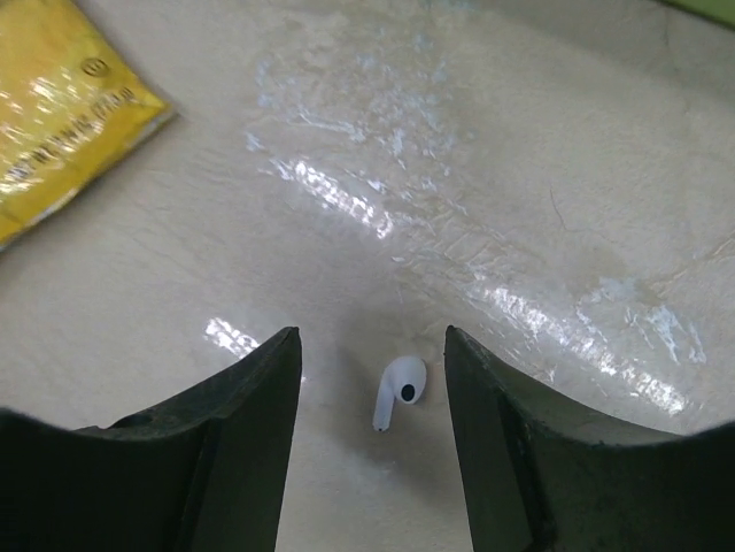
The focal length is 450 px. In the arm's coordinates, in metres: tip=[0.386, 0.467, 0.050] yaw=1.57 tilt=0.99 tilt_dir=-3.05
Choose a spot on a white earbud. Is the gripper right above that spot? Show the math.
White earbud: at (404, 376)
Spot straight below the gripper: (382, 336)
Error right in the picture ≈ 0.009 m
Error up in the picture ≈ -0.015 m
Picture right, in the arm's axes = (cos(yaw), sin(yaw)) = (cos(1.57), sin(1.57)) = (0.001, 1.000)
Picture up, in the arm's axes = (-sin(yaw), cos(yaw)) = (-1.000, 0.001)
Move = error right · picture right + error up · picture up = 0.009 · (0.001, 1.000) + (-0.015) · (-1.000, 0.001) = (0.015, 0.009) m
New position = tip + move = (0.386, 0.467) + (0.015, 0.009) = (0.401, 0.476) m
Distance to move = √(0.015² + 0.009²) = 0.017 m
Lined up (within 0.02 m)? 0.017 < 0.02, so yes
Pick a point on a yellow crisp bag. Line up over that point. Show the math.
Yellow crisp bag: at (77, 109)
Spot straight below the gripper: (382, 336)
Error right in the picture ≈ -0.114 m
Error up in the picture ≈ 0.087 m
Picture right, in the arm's axes = (cos(yaw), sin(yaw)) = (cos(1.57), sin(1.57)) = (0.001, 1.000)
Picture up, in the arm's axes = (-sin(yaw), cos(yaw)) = (-1.000, 0.001)
Move = error right · picture right + error up · picture up = -0.114 · (0.001, 1.000) + 0.087 · (-1.000, 0.001) = (-0.087, -0.114) m
New position = tip + move = (0.386, 0.467) + (-0.087, -0.114) = (0.299, 0.353) m
Distance to move = √((-0.087)² + (-0.114)²) = 0.143 m
Lined up already (within 0.02 m)? 0.143 ≥ 0.02, so no
